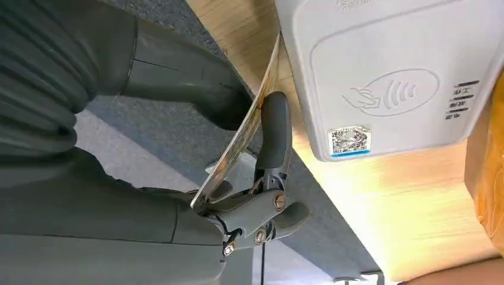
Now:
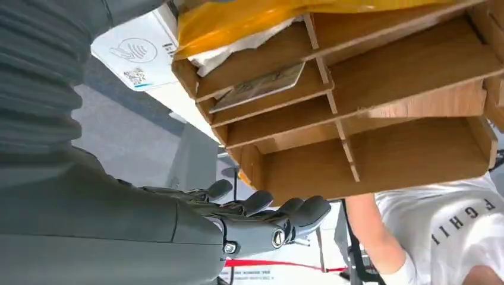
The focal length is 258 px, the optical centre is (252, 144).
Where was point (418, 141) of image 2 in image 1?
out of view
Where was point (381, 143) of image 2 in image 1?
out of view
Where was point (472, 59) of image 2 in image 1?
out of view
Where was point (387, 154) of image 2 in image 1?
out of view
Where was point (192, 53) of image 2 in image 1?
out of view
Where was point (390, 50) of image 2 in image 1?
out of view
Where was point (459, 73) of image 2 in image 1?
out of view
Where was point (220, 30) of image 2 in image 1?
out of view
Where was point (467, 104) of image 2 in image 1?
out of view
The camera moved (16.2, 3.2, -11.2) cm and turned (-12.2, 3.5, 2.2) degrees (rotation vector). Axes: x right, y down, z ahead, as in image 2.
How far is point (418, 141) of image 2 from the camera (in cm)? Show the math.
Match in image 1: out of view, so can't triangulate
Depth ≈ 23.2 cm
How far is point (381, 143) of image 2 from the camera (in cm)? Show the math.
Match in image 1: out of view, so can't triangulate
Depth ≈ 24.5 cm
